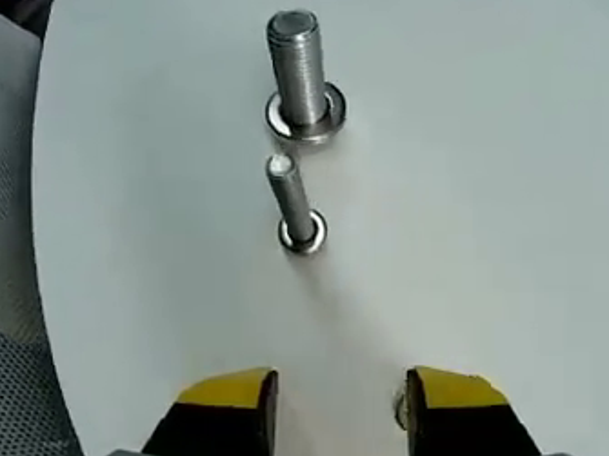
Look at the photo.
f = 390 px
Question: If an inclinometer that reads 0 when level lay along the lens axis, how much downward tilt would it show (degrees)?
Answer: 68

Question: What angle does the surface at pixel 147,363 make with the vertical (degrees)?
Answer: 90

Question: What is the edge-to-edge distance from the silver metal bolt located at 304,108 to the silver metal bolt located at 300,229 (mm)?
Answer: 31

